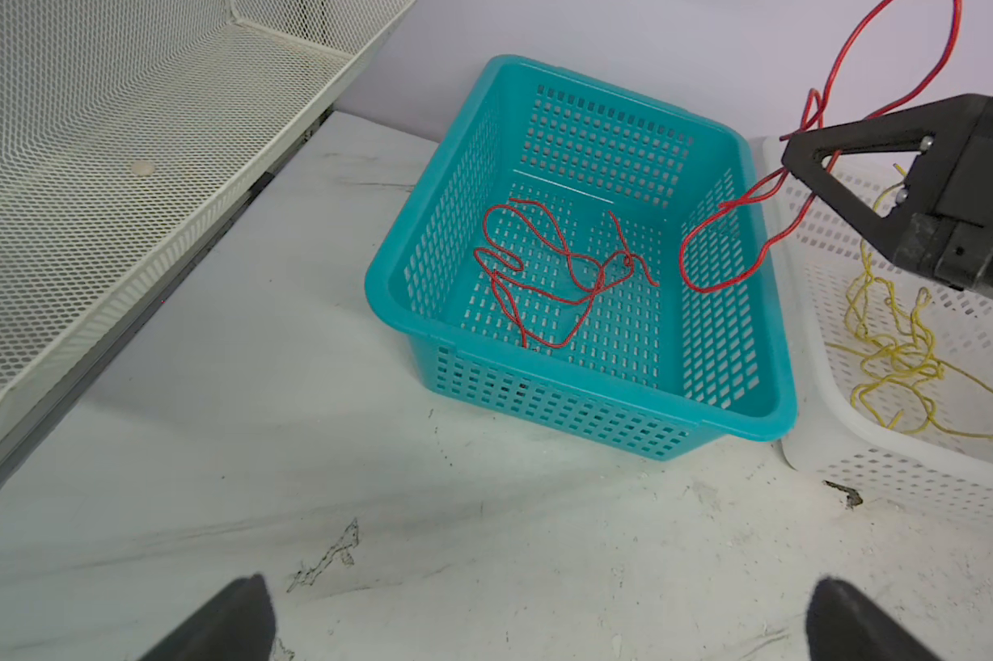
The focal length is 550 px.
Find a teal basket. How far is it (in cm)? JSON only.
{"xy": [540, 112], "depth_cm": 55.4}
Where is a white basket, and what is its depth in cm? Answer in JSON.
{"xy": [66, 52], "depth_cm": 27.6}
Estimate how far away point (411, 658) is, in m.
0.286
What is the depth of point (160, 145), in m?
0.303
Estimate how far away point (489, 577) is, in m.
0.322
